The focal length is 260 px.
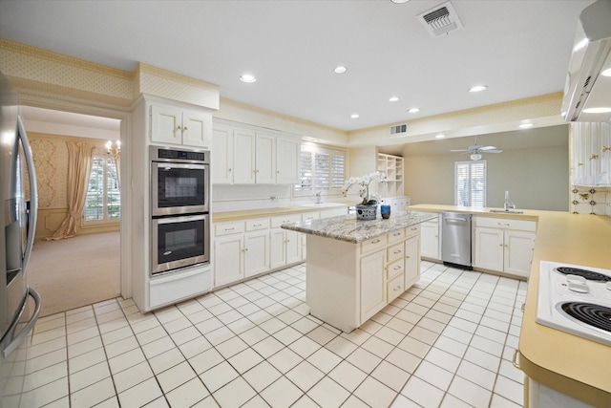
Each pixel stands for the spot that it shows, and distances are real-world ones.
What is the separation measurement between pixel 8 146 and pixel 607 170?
398 centimetres

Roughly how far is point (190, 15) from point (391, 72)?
6.34ft

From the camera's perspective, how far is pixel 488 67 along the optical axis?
102 inches

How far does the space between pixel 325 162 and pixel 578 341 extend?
521 centimetres

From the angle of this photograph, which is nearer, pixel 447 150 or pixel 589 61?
pixel 589 61

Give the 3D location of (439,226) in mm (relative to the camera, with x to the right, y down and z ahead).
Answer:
(2241, 383, 4355)

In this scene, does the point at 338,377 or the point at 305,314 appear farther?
the point at 305,314

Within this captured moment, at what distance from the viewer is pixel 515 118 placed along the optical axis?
3.53m

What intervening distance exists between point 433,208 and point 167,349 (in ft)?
14.0

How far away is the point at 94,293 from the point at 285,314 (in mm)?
2502

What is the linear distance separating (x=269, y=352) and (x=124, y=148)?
110 inches

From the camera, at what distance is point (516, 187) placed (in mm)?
6598

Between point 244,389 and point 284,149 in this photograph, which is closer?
point 244,389

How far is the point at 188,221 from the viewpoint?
2.96 m

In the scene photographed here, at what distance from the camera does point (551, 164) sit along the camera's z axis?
6121mm

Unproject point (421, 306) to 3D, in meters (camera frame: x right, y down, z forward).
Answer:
(1.29, 1.14, 2.91)

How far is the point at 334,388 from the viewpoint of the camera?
1.75m

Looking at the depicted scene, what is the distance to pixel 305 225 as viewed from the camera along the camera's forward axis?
104 inches

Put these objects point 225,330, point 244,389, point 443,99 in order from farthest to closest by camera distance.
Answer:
point 443,99 > point 225,330 > point 244,389

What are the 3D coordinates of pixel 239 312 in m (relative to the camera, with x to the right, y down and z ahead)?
(-0.71, 1.16, 2.79)

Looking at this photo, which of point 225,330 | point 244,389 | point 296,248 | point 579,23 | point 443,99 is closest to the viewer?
point 579,23

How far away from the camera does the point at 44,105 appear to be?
263 cm

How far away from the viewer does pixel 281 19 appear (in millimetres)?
1898
